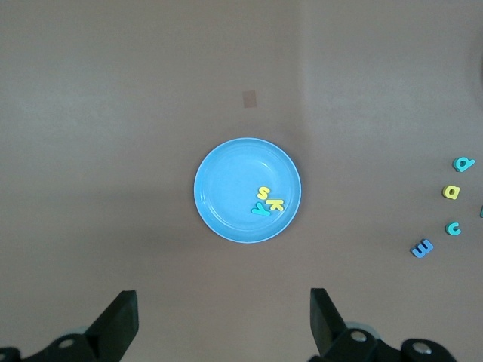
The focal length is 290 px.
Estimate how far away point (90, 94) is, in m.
0.546
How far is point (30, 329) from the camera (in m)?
0.617
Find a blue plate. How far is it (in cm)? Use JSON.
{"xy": [240, 211], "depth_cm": 56.2}
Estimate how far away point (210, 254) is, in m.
0.582
